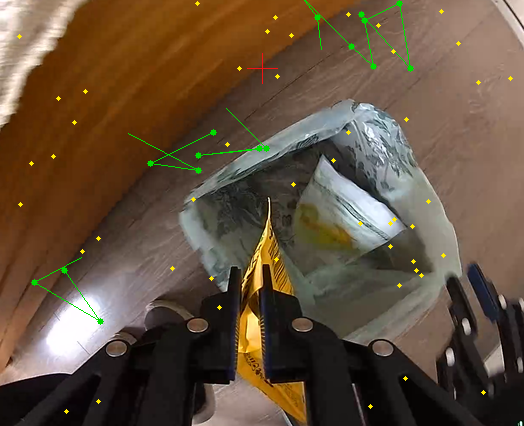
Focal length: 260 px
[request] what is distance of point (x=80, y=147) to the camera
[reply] 180 millimetres.
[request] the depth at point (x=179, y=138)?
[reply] 420 millimetres.
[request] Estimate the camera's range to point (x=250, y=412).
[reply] 510 millimetres.
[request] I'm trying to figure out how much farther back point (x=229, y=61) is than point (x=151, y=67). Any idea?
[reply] 104 millimetres.
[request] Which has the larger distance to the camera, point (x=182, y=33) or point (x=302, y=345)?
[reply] Point (x=182, y=33).
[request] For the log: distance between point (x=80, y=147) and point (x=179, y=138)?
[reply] 251 millimetres.
